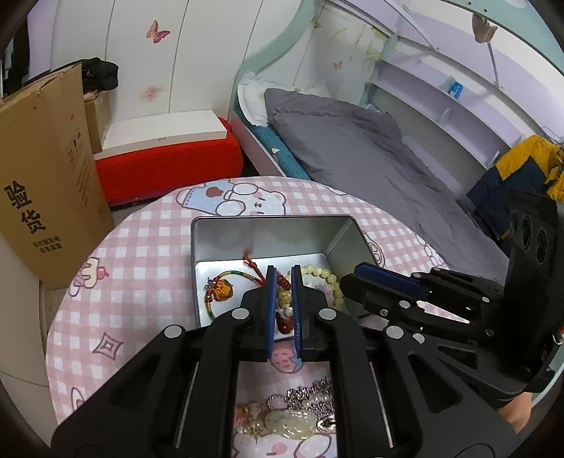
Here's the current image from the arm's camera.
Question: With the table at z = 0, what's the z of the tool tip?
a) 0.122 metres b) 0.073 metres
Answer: b) 0.073 metres

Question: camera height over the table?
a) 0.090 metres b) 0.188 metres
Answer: b) 0.188 metres

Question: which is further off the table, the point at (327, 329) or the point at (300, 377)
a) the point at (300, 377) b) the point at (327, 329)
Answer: b) the point at (327, 329)

